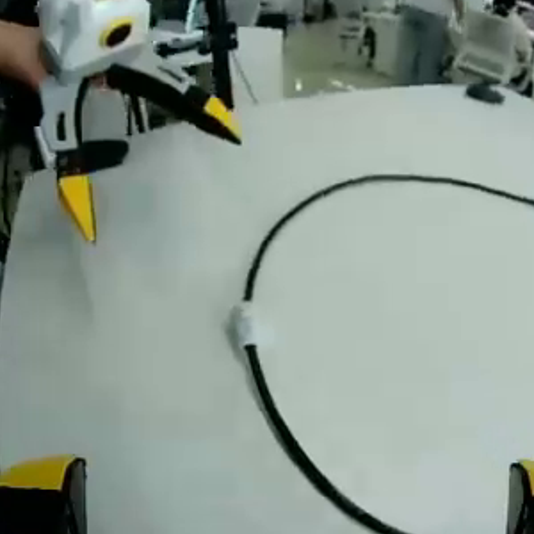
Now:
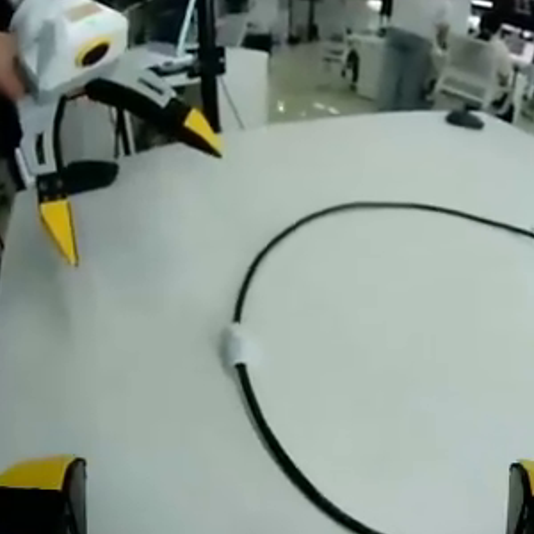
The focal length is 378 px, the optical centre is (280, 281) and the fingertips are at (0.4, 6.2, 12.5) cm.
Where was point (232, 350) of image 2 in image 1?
[241, 331]
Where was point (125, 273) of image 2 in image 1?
[139, 251]
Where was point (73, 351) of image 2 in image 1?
[85, 333]
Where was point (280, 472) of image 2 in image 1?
[289, 461]
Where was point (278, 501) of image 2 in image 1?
[286, 491]
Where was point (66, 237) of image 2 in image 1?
[85, 213]
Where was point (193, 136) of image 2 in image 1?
[211, 120]
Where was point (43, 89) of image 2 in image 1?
[66, 69]
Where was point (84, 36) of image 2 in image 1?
[108, 16]
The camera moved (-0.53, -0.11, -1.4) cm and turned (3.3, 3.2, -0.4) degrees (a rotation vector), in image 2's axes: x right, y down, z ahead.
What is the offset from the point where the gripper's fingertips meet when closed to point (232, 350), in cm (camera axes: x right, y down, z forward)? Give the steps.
Match in image 1: (241, 331)
Lens distortion: too large to triangulate
Depth by eye ≈ 26.7 cm
Right of the camera ≈ -3.5 cm
Down from the camera ≈ 5.0 cm
From the fingertips = (right, down, depth) - fingertips = (-3.5, 5.0, 26.7) - (0.4, 6.2, 12.5) = (-3.9, -1.2, 14.2) cm
Between the fingers? no
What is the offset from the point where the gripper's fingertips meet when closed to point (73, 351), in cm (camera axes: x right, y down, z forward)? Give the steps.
Match in image 1: (85, 333)
Lens distortion: too large to triangulate
Depth by eye ≈ 26.2 cm
Right of the camera ≈ -16.3 cm
Down from the camera ≈ 5.5 cm
From the fingertips = (right, down, depth) - fingertips = (-16.3, 5.5, 26.2) - (0.4, 6.2, 12.5) = (-16.7, -0.7, 13.7) cm
Between the fingers? no
